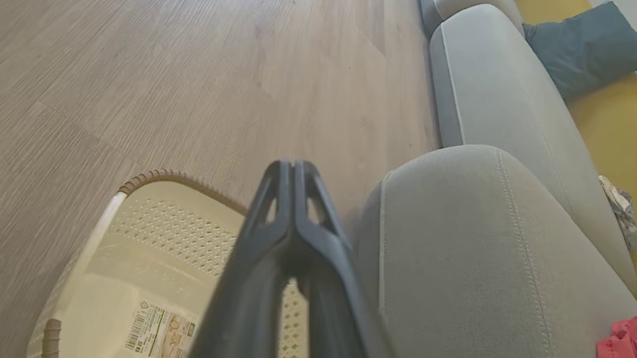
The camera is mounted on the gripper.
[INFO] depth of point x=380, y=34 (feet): 4.8
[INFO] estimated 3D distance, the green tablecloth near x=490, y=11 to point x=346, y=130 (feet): Not in frame.
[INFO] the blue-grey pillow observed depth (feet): 5.6
